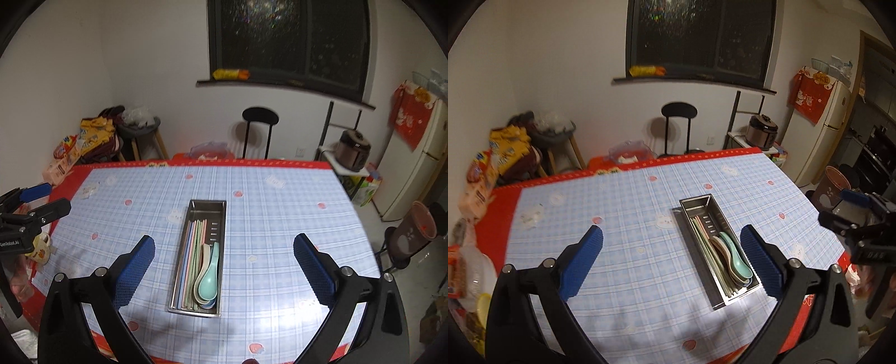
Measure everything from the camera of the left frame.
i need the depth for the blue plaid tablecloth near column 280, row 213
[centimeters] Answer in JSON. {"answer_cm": 45.9}
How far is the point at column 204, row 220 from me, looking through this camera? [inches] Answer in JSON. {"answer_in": 17.5}
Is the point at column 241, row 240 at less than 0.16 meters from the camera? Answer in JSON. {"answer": false}
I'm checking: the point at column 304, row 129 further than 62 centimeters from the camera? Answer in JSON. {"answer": true}
